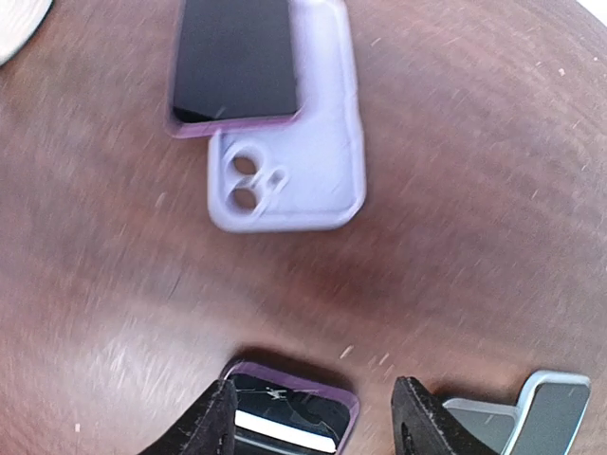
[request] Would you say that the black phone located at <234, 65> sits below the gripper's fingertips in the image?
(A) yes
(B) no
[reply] B
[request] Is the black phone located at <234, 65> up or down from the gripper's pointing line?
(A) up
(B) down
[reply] A
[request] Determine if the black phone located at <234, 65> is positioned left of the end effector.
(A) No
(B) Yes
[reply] B
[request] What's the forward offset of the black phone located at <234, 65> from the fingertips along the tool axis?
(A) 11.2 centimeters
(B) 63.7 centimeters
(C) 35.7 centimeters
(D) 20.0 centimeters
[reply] A
